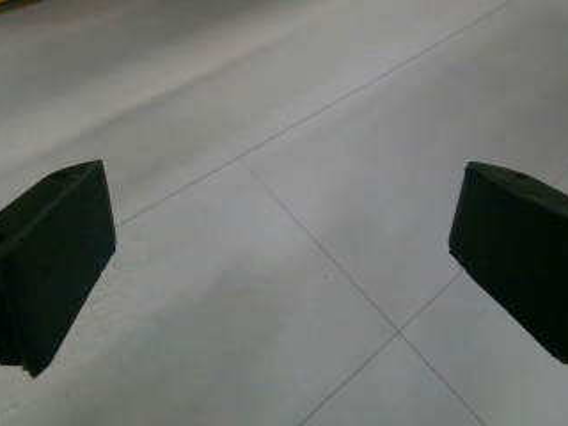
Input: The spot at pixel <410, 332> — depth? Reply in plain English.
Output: Roughly 14 cm.
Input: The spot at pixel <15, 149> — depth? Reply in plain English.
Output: Roughly 15 cm.
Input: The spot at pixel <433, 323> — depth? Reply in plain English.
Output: Roughly 14 cm.
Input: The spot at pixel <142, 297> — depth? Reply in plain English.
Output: Roughly 13 cm.
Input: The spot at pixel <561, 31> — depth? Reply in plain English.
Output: Roughly 24 cm.
